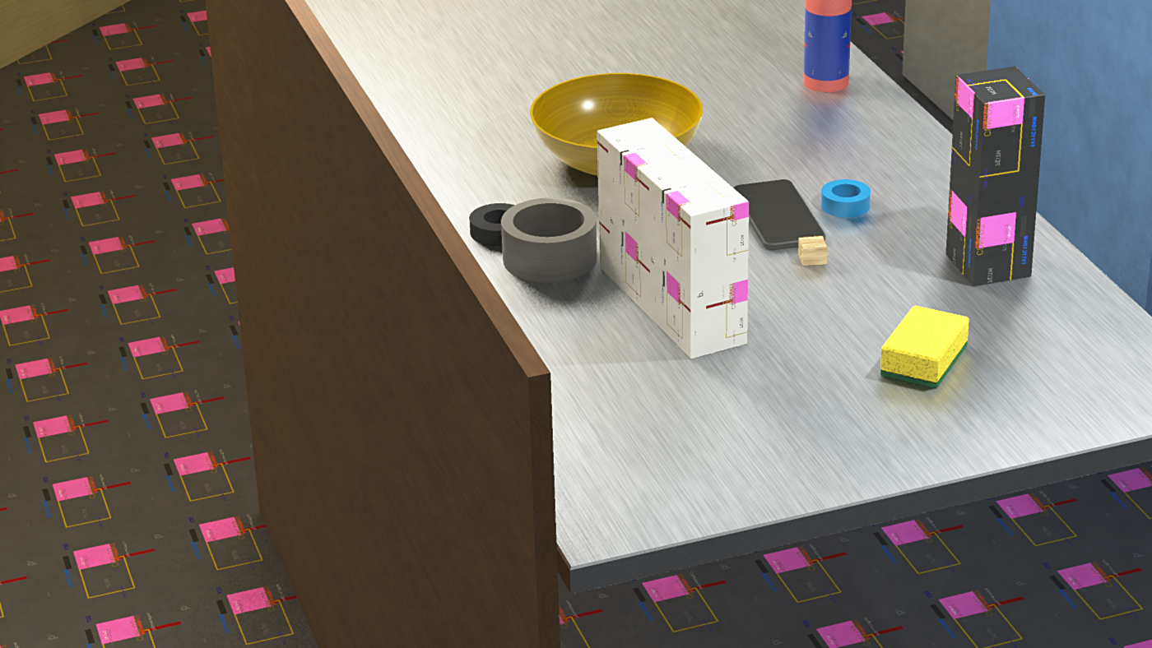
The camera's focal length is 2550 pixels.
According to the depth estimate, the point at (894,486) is 2.34 m from the camera.
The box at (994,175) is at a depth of 2.59 m.
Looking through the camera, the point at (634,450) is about 2.40 m away.
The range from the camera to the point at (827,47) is 3.03 m.
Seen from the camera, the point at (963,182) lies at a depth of 2.63 m.
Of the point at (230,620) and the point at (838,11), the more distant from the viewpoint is the point at (230,620).
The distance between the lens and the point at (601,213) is 2.66 m.
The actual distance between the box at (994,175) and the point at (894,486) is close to 0.41 m.
